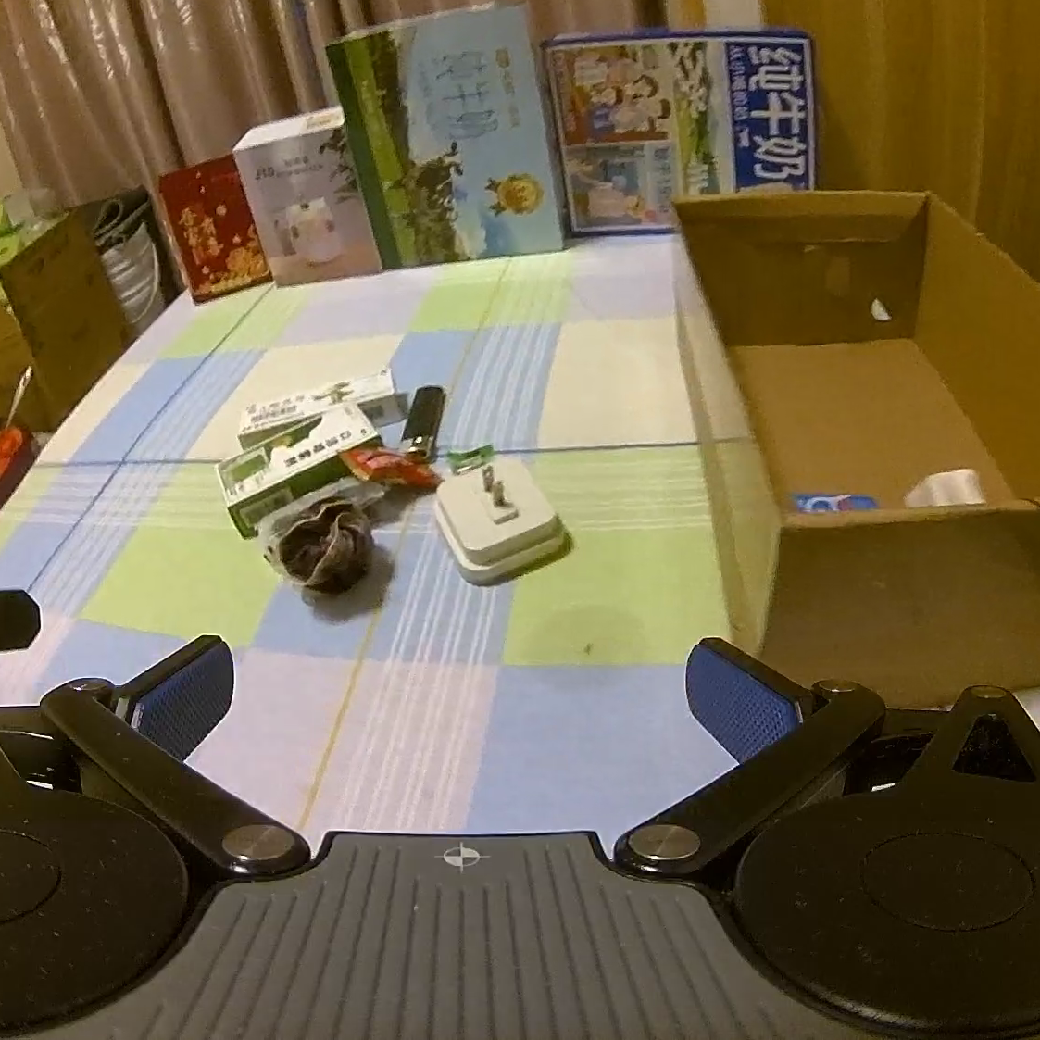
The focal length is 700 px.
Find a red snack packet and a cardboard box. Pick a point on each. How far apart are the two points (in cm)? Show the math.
Red snack packet: at (377, 465), depth ≈ 43.7 cm
Cardboard box: at (886, 352), depth ≈ 47.2 cm
Gap in the image plane ≈ 40.2 cm
Depth gap = 47.2 - 43.7 = 3.5 cm
Distance = sqrt(gap in the image plane^2 + depth gap^2) = sqrt(40.2^2 + 3.5^2) = 40.4 cm
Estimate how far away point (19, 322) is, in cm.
112.6
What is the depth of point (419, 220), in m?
0.711
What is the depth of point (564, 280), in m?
0.663
